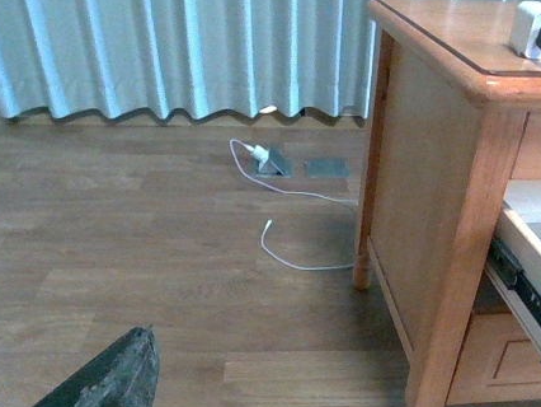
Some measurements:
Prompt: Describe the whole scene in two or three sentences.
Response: A brown wooden desk with an open drawer stands at the right on a wood-look floor. White cords lie on the floor beside it, one leading to a plug at a floor outlet, and a pale blue curtain hangs across the back. A dark gripper finger pokes in at the lower left.

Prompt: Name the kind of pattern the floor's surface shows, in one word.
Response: Woodgrain

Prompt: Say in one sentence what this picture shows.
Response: A wooden desk with an open drawer stands on a wood-look floor, with white cords lying nearby and a light blue curtain behind.

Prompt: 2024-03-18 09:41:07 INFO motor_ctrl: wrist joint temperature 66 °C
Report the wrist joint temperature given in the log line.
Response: 66 °C

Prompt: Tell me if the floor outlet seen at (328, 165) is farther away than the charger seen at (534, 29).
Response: Yes.

